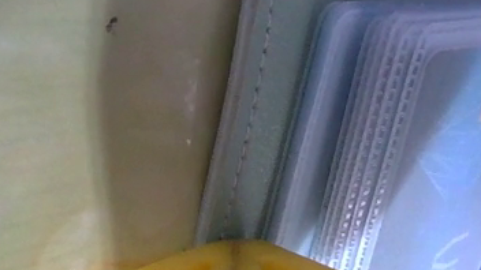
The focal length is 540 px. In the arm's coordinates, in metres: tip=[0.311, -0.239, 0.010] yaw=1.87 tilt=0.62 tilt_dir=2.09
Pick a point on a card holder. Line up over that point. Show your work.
Card holder: pixel (263, 94)
Going straight down, the gripper lands at: (234, 233)
Offset right in the picture: about 0.003 m
Offset up in the picture: about 0.027 m
Picture right, in the arm's axes = (cos(yaw), sin(yaw)) = (cos(1.87), sin(1.87)) = (-0.295, 0.956)
Picture up, in the arm's axes = (-sin(yaw), cos(yaw)) = (-0.956, -0.295)
Move = offset right * picture right + offset up * picture up = 0.003 * (-0.295, 0.956) + 0.027 * (-0.956, -0.295) = (-0.027, -0.005) m
New position = tip + move = (0.311, -0.239) + (-0.027, -0.005) = (0.284, -0.244) m
Length of the move = sqrt((-0.027)^2 + (-0.005)^2) = 0.027 m
Already lined up (within 0.02 m)? 0.027 >= 0.02, so no
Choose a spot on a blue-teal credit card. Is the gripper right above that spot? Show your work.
Blue-teal credit card: pixel (459, 150)
Going straight down, the gripper lands at: (234, 233)
Offset right in the picture: about 0.046 m
Offset up in the picture: about 0.008 m
Picture right, in the arm's axes = (cos(yaw), sin(yaw)) = (cos(1.87), sin(1.87)) = (-0.295, 0.956)
Picture up, in the arm's axes = (-sin(yaw), cos(yaw)) = (-0.956, -0.295)
Move = offset right * picture right + offset up * picture up = 0.046 * (-0.295, 0.956) + 0.008 * (-0.956, -0.295) = (-0.021, 0.042) m
New position = tip + move = (0.311, -0.239) + (-0.021, 0.042) = (0.290, -0.197) m
Length of the move = sqrt((-0.021)^2 + 0.042^2) = 0.047 m
Lined up (within 0.02 m)? 0.047 >= 0.02, so no
